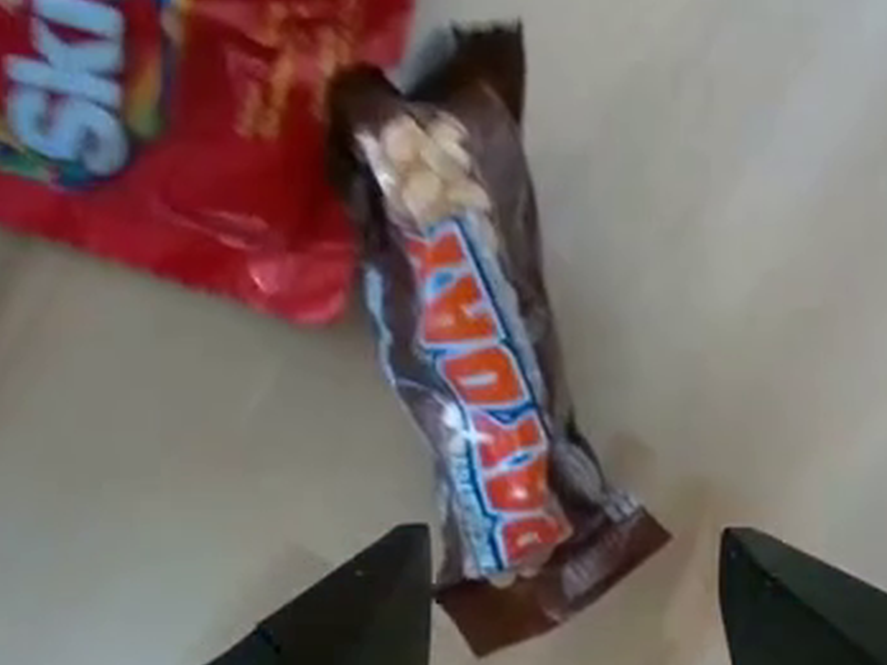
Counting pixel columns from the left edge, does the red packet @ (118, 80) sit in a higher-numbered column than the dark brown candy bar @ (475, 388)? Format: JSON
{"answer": "no"}
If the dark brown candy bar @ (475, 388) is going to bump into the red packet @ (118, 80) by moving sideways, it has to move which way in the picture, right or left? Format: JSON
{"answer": "left"}
